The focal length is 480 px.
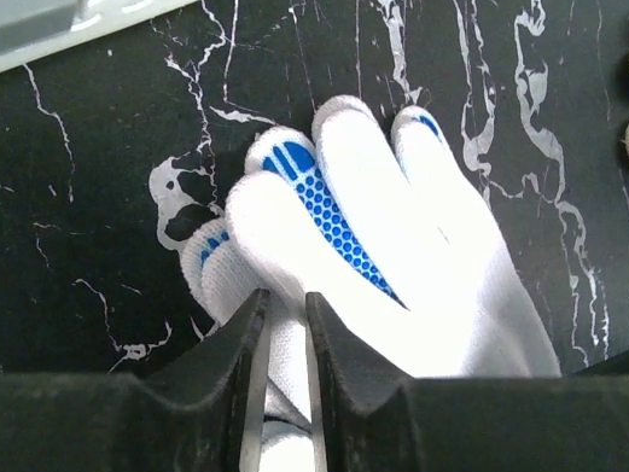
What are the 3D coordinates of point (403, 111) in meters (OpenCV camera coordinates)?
(0.034, -0.048, 0.185)

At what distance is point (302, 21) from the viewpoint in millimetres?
166

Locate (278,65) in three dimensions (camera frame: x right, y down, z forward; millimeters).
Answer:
(-12, -58, 162)

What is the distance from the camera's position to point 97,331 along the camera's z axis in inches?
5.37

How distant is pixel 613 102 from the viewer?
0.25 metres

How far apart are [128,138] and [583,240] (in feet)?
0.73

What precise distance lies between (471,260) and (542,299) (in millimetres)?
69

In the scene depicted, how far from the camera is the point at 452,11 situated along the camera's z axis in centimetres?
19.8

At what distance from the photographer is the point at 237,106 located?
0.15 metres

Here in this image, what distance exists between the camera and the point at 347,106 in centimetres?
17.0

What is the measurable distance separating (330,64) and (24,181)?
0.11m

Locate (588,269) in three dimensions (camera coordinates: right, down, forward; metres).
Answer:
(0.141, 0.017, 0.249)

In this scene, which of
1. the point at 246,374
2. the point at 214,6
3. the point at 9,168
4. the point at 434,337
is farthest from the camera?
the point at 434,337

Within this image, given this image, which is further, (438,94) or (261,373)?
(438,94)

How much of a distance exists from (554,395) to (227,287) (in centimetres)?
12.1

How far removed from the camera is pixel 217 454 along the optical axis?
0.196 ft

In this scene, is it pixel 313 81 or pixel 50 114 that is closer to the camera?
pixel 50 114

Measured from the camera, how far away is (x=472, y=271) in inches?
7.42

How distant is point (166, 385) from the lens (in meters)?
0.07

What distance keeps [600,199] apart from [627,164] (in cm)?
2.9

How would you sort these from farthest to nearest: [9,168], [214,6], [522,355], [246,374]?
[522,355] → [214,6] → [9,168] → [246,374]

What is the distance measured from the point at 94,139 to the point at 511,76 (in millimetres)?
178
